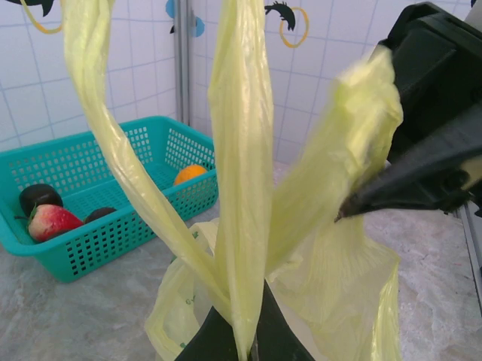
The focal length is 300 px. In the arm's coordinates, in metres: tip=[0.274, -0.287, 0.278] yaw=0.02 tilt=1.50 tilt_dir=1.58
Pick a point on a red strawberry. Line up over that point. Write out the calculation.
Red strawberry: pixel (50, 221)
Going straight down, the gripper lands at: (244, 283)
Gap right in the image ≈ -0.264 m
Gap up in the image ≈ 0.268 m
Image right, in the arm's axes = (cos(yaw), sin(yaw)) = (cos(0.02), sin(0.02)) = (1.000, 0.020)
Image up, in the arm's axes = (-sin(yaw), cos(yaw)) = (-0.020, 1.000)
Move = gap right × image right + gap up × image up = -0.264 × (1.000, 0.020) + 0.268 × (-0.020, 1.000) = (-0.269, 0.263) m
Goal = tip + move = (0.274, -0.287) + (-0.269, 0.263) = (0.005, -0.024) m
Length of the move = √((-0.269)² + 0.263²) = 0.376 m
Lined up already (within 0.02 m)? 0.376 ≥ 0.02, so no
